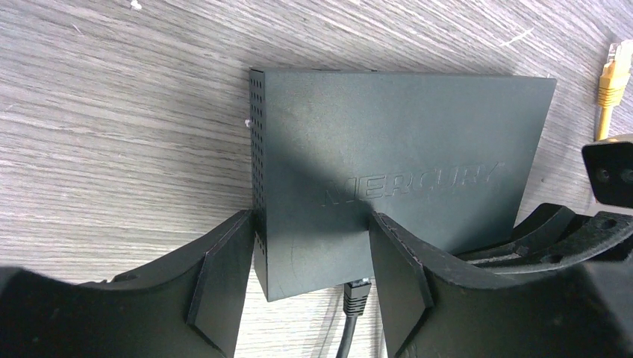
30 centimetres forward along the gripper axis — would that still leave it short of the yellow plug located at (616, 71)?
no
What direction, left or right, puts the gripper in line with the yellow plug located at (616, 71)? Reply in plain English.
Horizontally, the yellow plug located at (616, 71) is offset from the gripper to the right.
